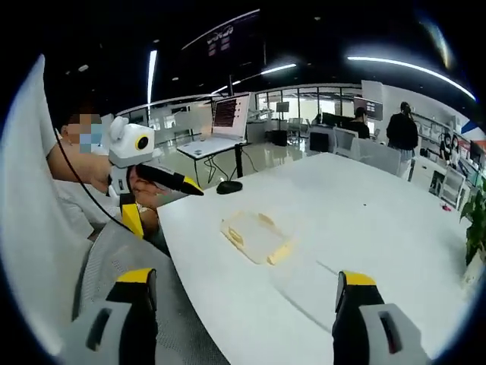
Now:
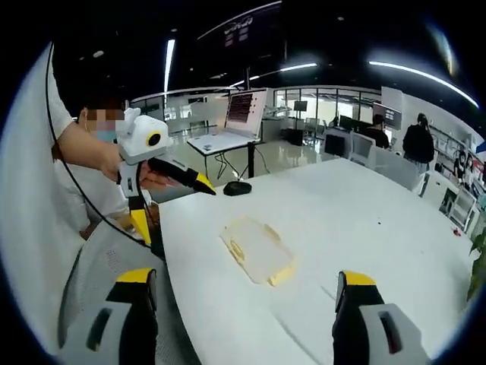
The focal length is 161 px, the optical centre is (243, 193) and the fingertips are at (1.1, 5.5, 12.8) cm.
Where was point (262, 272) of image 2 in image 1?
[261, 254]
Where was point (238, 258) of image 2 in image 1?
[238, 244]
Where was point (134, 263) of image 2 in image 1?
[143, 260]
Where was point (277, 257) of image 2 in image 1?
[274, 241]
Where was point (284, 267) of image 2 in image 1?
[281, 247]
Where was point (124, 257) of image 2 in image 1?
[134, 255]
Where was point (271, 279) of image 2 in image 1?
[270, 258]
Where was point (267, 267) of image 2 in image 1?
[265, 249]
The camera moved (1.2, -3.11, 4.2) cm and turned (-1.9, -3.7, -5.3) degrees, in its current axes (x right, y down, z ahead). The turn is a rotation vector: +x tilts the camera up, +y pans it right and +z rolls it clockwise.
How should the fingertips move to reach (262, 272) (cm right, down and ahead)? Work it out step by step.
Same point in image 1: (261, 254)
Lens distortion: too large to triangulate
Estimated depth ≈ 29.4 cm
Right of the camera ≈ 3.8 cm
Down from the camera ≈ 15.8 cm
From the fingertips = (right, down, depth) − fingertips = (3.8, 15.8, 29.4) − (1.1, 5.5, 12.8) = (2.7, 10.3, 16.6) cm
Is that point where the fingertips would close? no
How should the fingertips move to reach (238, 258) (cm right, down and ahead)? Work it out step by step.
Same point in image 1: (238, 244)
Lens distortion: too large to triangulate
Estimated depth ≈ 31.9 cm
Right of the camera ≈ -1.0 cm
Down from the camera ≈ 13.5 cm
From the fingertips = (right, down, depth) − fingertips = (-1.0, 13.5, 31.9) − (1.1, 5.5, 12.8) = (-2.1, 8.0, 19.1) cm
Is that point where the fingertips would close? no
